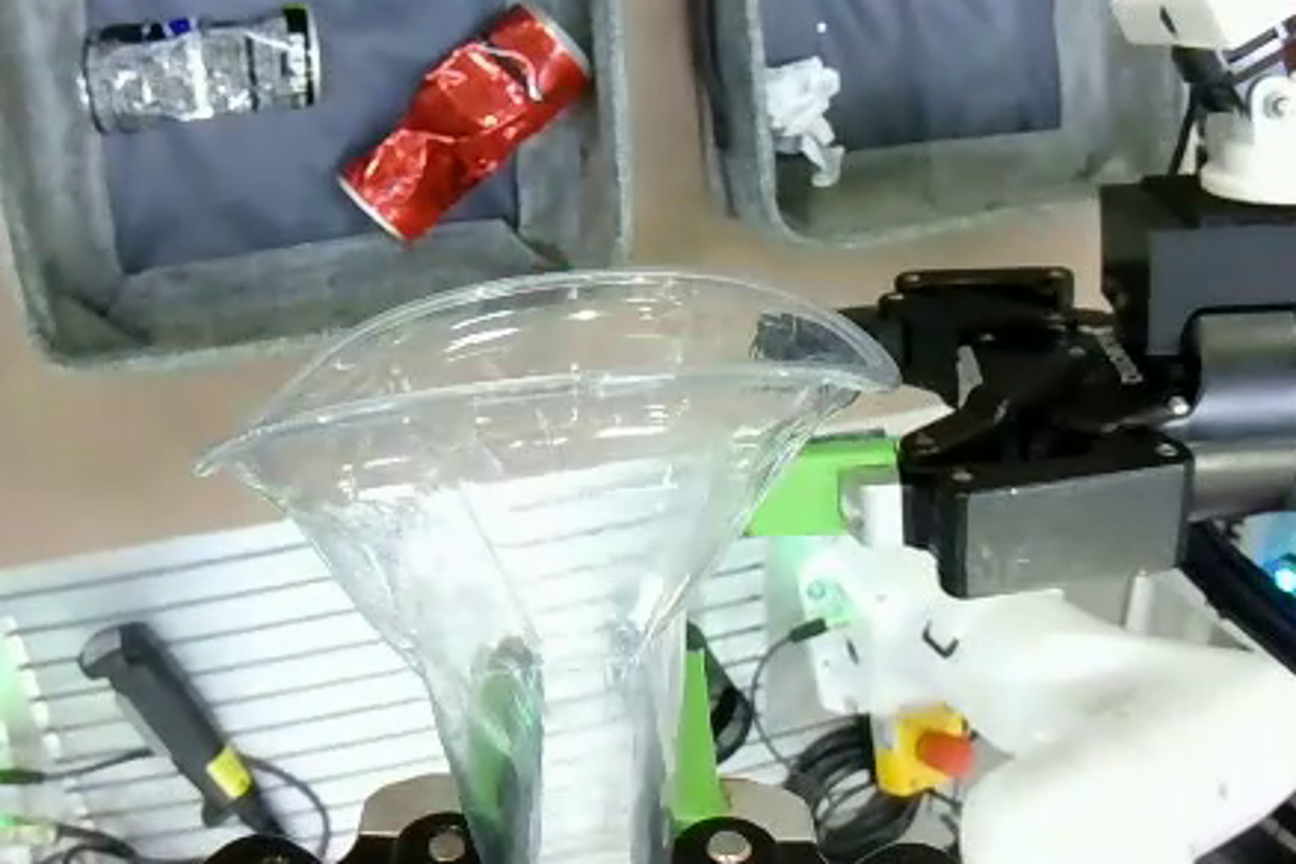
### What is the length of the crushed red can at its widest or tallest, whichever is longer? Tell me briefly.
Maybe 12.5 centimeters.

